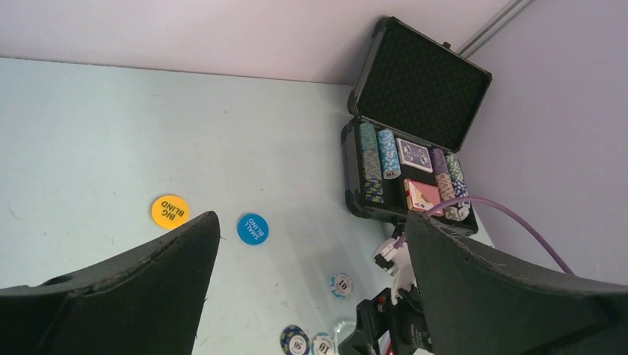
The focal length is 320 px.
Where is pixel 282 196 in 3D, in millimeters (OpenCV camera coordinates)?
(-54, 34, 563)

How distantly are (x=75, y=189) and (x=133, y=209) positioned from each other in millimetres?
72

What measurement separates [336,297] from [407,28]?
540 millimetres

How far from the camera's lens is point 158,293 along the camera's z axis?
0.299 ft

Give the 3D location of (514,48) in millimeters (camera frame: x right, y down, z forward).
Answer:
(484, -310, 769)

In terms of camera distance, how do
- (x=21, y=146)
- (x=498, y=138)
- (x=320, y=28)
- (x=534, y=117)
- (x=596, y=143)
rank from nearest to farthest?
(x=21, y=146), (x=320, y=28), (x=596, y=143), (x=534, y=117), (x=498, y=138)

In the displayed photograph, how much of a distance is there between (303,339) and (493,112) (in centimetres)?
72.3

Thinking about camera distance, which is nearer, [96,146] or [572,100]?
[96,146]

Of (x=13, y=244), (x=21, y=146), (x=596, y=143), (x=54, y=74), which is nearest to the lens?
(x=13, y=244)

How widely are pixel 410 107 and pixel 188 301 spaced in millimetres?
702

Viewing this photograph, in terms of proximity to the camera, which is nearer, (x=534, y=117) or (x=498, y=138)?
(x=534, y=117)

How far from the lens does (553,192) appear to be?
2.403 ft

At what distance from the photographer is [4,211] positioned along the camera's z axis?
0.364 m

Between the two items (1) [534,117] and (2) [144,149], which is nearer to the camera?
(2) [144,149]

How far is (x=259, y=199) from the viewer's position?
53.7cm

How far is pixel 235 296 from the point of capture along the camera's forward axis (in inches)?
17.61

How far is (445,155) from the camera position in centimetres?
77.9

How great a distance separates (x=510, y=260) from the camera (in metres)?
0.088

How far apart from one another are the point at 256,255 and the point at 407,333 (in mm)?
236

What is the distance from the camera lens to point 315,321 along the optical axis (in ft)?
1.598

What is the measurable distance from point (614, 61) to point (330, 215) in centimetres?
63.7

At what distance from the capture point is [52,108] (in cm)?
44.0

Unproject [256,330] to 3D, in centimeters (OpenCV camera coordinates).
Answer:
(-8.0, 21.1, 43.9)
